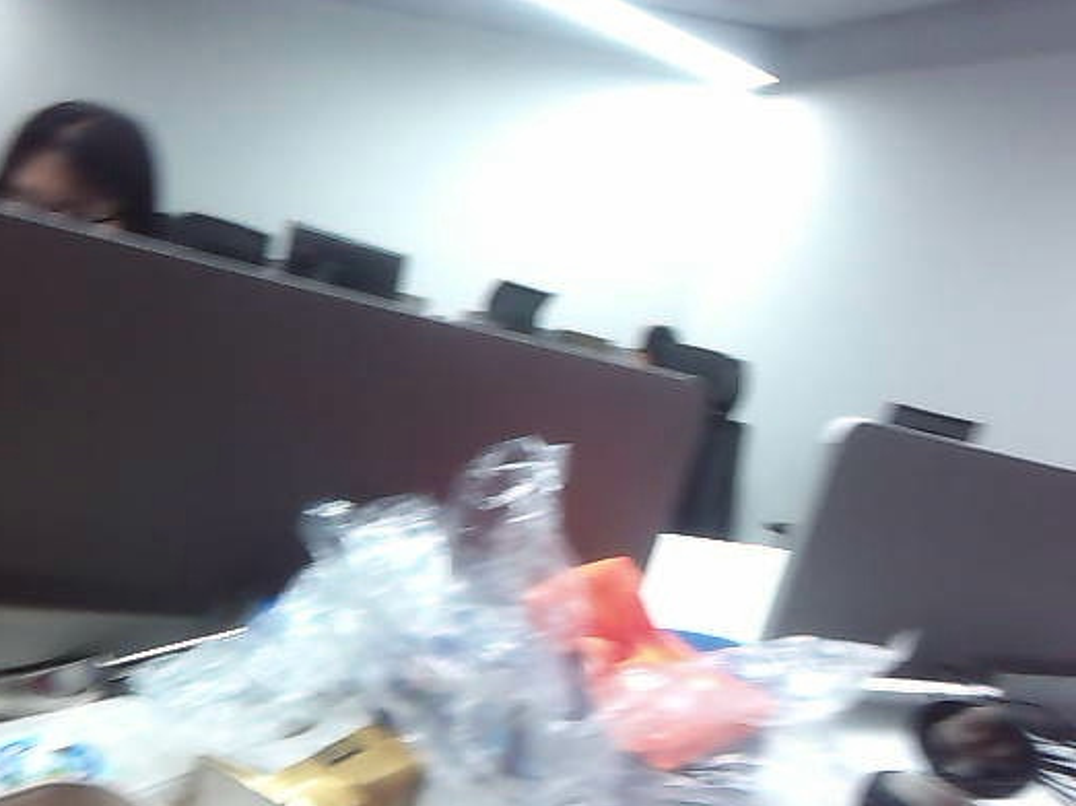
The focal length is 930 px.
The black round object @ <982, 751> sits 17.4in from the camera.
